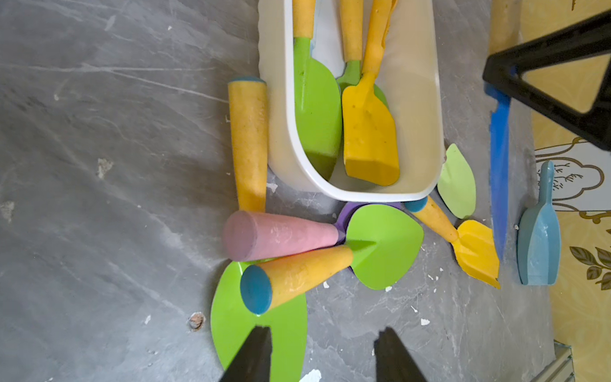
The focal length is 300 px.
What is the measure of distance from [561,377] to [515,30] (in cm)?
64.5

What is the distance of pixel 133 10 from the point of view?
18.8 cm

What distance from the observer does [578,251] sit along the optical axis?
22.42 inches

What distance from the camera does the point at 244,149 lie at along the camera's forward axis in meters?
0.20

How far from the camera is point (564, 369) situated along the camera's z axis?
552 mm

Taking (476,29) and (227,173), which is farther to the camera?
(476,29)

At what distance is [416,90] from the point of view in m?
0.28

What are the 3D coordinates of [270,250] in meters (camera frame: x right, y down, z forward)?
(-0.019, 0.031, 0.168)

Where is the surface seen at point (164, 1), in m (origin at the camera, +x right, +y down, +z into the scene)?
(-0.095, -0.119, 0.198)

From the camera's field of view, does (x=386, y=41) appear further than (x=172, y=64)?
Yes

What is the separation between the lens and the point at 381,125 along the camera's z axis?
28.6 centimetres

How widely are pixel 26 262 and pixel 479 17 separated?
630mm

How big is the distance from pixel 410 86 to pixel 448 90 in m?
0.16

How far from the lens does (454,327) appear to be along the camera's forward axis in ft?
1.19

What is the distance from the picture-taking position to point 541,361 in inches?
19.78

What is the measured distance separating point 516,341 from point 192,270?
0.50 meters

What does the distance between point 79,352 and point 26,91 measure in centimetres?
13.0

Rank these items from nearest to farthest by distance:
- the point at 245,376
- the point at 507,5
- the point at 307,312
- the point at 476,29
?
the point at 245,376 < the point at 507,5 < the point at 307,312 < the point at 476,29

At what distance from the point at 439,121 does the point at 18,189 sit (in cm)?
29.2

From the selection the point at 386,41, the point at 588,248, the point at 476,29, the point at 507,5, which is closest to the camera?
the point at 507,5

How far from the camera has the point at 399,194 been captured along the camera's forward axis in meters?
0.22

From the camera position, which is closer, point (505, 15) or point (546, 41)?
point (546, 41)

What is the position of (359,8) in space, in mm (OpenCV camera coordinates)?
(52, -162, 273)
